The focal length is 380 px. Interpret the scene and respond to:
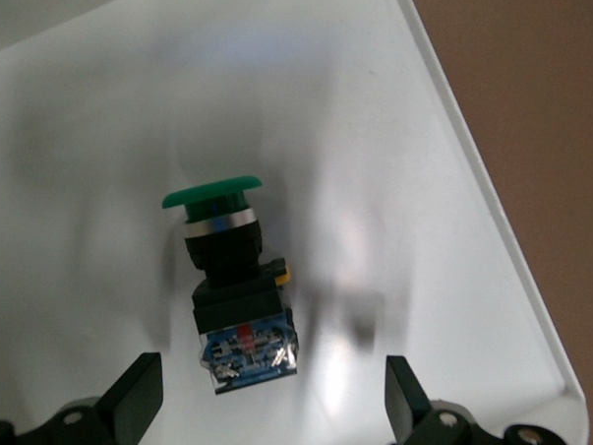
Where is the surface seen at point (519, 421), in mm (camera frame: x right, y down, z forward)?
(107, 95, 178)

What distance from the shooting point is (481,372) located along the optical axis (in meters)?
0.181

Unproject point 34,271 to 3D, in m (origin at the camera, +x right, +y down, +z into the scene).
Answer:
(-0.119, 0.022, 0.173)

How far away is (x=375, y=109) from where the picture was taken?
0.174 m

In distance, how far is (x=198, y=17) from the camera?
6.68 inches

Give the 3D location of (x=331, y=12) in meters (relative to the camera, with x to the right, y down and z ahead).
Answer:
(0.016, -0.094, 0.171)

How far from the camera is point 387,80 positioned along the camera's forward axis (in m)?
0.173

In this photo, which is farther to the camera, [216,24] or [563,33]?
[563,33]

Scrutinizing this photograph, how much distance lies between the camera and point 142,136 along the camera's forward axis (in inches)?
6.76

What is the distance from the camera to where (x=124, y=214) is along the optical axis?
17.3cm

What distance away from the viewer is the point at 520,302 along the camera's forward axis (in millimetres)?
181

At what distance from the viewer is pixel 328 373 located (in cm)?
17.9

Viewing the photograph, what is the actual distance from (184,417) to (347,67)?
0.588ft

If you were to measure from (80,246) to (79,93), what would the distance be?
0.225ft

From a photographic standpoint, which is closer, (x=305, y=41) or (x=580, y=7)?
(x=305, y=41)

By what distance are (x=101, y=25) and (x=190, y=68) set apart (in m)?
0.042

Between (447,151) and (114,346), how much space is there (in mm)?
179

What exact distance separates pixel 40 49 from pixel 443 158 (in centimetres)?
18.6

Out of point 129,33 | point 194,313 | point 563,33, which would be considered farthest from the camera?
point 563,33

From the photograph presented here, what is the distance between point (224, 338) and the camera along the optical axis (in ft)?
0.474

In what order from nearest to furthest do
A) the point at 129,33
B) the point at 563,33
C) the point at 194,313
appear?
the point at 194,313
the point at 129,33
the point at 563,33
